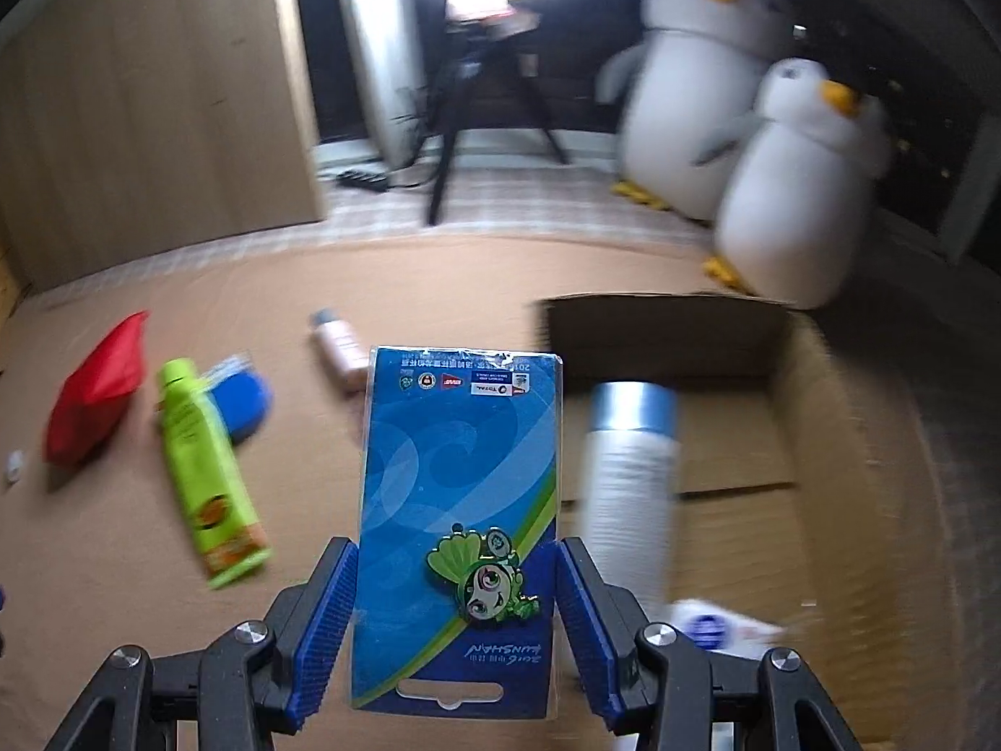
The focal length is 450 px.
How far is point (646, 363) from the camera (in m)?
0.254
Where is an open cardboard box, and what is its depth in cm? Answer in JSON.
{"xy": [805, 437], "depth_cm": 19.7}
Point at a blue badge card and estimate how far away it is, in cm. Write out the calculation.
Position in the image: (458, 495)
Endpoints: (359, 530), (556, 537)
Size in pixels = sqrt((556 - 359)^2 + (537 - 530)^2) = 197 px
Real size ≈ 5.3 cm
Depth = focal length * real size / size in pixels = 450 * 5.3 / 197 = 12.1 cm
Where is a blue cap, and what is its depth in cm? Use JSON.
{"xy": [635, 409], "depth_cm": 21.7}
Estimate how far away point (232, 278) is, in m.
0.373
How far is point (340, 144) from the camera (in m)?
0.465
